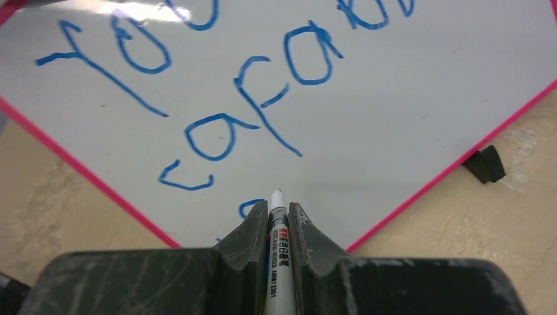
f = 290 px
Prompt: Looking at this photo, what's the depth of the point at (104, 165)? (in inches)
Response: 7.0 inches

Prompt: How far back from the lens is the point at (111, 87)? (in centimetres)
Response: 16.5 centimetres

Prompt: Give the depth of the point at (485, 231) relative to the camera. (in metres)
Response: 0.244 metres

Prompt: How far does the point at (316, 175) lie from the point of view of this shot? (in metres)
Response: 0.210 metres

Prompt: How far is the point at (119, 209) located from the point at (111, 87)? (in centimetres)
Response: 25.8 centimetres

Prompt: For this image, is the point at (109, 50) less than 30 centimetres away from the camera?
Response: yes

